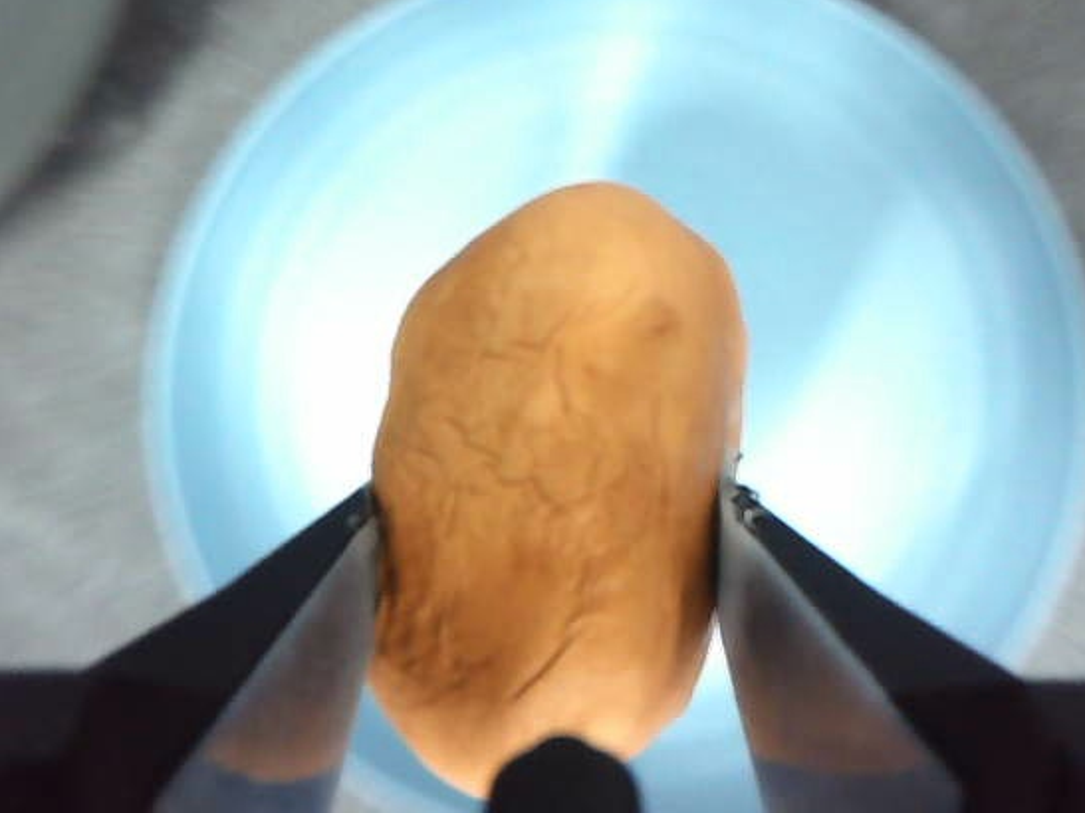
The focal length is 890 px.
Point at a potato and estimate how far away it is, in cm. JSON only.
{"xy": [558, 441], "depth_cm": 11.1}
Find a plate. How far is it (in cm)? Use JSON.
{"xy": [923, 415], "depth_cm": 21.1}
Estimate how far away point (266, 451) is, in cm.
21.2
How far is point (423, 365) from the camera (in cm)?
12.0
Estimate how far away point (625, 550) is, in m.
0.110
